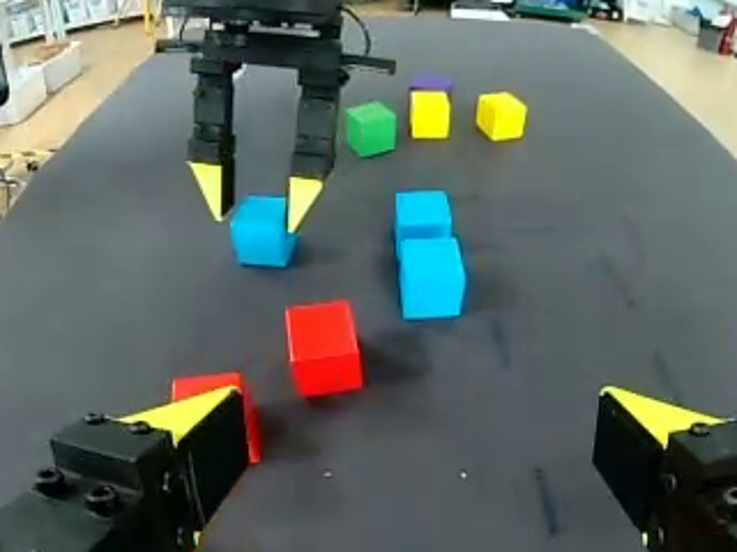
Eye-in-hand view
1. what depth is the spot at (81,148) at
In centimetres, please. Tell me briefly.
The range from the camera to the spot at (81,148) is 40.7 cm.
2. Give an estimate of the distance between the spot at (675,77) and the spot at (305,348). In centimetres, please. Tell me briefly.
Straight-line distance, the spot at (675,77) to the spot at (305,348): 331.5 cm.
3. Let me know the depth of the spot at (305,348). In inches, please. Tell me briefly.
The spot at (305,348) sits 8.1 in from the camera.
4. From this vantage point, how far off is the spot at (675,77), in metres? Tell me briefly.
The spot at (675,77) is at a depth of 2.505 m.
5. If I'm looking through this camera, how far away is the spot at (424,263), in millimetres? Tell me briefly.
The spot at (424,263) lies at roughly 241 mm from the camera.
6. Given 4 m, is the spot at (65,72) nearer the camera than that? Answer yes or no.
Yes
